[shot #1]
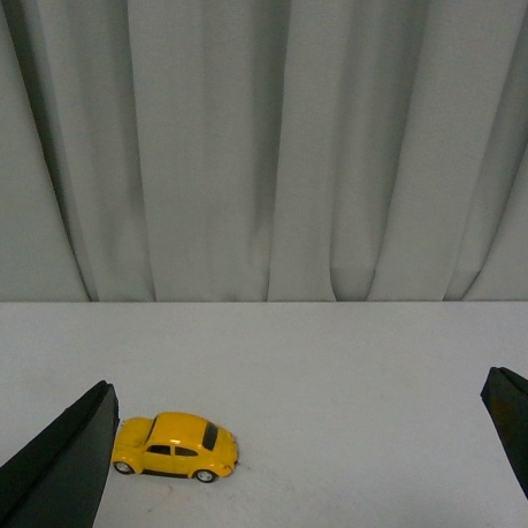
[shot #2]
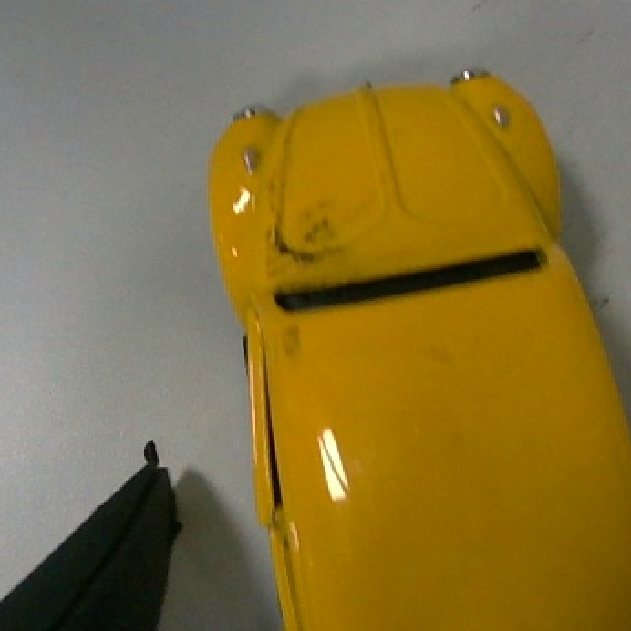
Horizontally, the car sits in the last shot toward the right.
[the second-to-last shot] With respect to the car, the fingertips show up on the right side of the frame.
